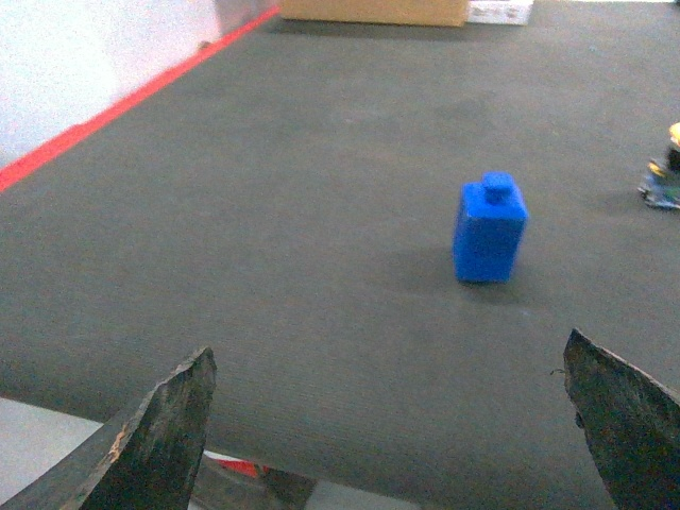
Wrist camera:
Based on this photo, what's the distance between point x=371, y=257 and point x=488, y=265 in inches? 4.2 inches
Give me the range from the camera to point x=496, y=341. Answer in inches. 13.2 inches
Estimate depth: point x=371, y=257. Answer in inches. 16.1 inches
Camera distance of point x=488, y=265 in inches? 14.3 inches
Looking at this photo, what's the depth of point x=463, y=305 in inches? 14.2 inches
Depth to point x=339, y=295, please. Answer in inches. 14.8 inches
